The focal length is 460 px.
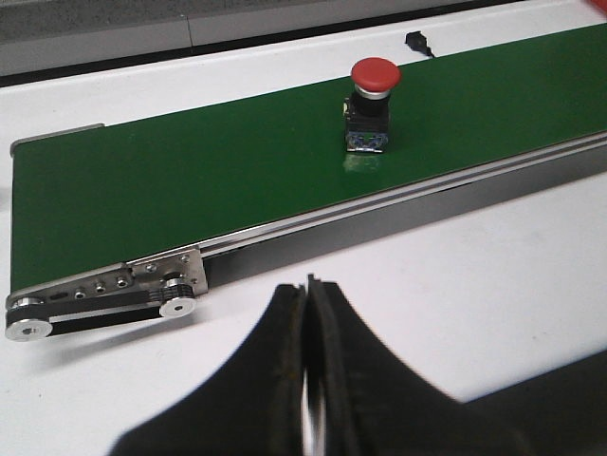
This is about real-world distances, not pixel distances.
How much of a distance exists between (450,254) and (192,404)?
1.276ft

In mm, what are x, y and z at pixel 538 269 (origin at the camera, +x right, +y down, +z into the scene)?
(208, 55, 417)

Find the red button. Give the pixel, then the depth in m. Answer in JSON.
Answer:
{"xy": [372, 104], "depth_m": 0.366}

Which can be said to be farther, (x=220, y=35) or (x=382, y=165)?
(x=220, y=35)

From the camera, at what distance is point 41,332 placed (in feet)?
1.038

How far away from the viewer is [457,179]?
0.401m

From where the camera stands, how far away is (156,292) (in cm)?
34.3

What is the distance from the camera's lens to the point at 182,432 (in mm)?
59

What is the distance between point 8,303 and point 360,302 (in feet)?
0.852

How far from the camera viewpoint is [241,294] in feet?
1.305

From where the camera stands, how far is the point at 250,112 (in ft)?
1.433

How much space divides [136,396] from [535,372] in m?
0.303

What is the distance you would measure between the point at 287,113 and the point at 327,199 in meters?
0.109

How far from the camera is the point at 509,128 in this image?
1.403 feet

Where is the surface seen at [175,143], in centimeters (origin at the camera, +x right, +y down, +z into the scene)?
(-11.3, -5.5, 41.0)

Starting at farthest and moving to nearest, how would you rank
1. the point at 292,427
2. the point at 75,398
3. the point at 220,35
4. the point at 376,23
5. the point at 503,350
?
1. the point at 376,23
2. the point at 220,35
3. the point at 503,350
4. the point at 75,398
5. the point at 292,427

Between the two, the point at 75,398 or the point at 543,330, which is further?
the point at 543,330

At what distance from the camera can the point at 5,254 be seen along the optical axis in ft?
1.373
